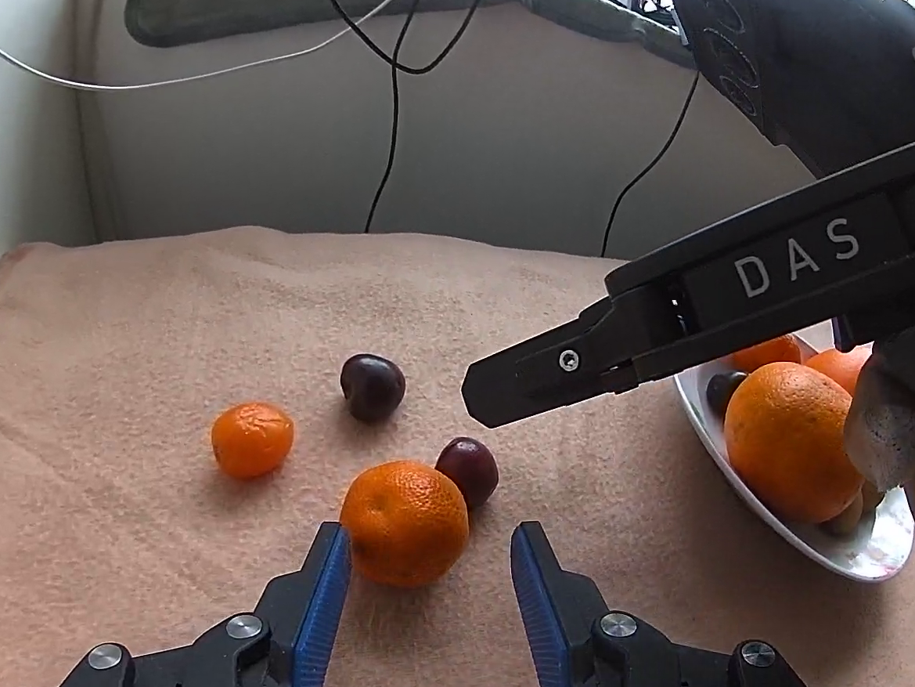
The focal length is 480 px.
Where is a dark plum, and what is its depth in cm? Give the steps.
Position in the image: (467, 471)
Edge pixels: (449, 443), (491, 494)
Size in pixels = sqrt((491 - 449)^2 + (494 - 443)^2) = 66 px
Real size ≈ 2.2 cm
Distance from the camera = focal length * real size / size in pixels = 480 * 2.2 / 66 = 16.0 cm
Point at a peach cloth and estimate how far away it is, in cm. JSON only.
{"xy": [50, 517], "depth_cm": 12.3}
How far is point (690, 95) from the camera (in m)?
0.34
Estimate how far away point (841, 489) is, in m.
0.14
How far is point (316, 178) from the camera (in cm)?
36.2
